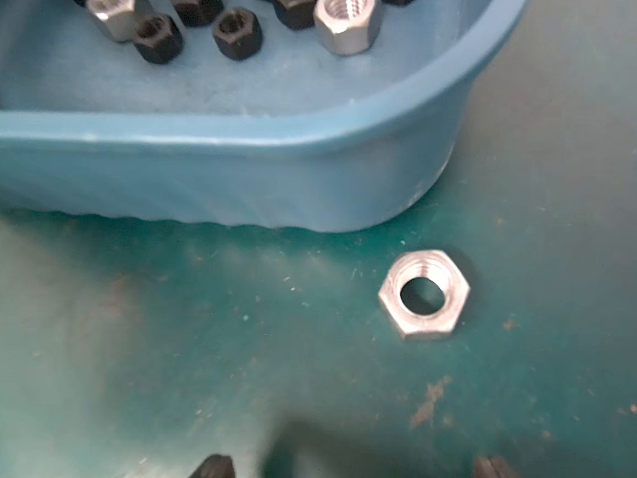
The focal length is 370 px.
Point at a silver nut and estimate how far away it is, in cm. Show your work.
Pixel: (430, 264)
Opposite edges: (390, 316), (461, 273)
Size in the image = sqrt((461 - 390)^2 + (316 - 273)^2) = 83 px
Physical size: about 2.5 cm
Distance = focal length * physical size / size in the image = 370 * 2.5 / 83 = 11.1 cm
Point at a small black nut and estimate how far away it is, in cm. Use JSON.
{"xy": [197, 1], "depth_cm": 16.9}
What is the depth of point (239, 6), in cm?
16.5
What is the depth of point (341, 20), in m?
0.15
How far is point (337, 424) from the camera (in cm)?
11.2
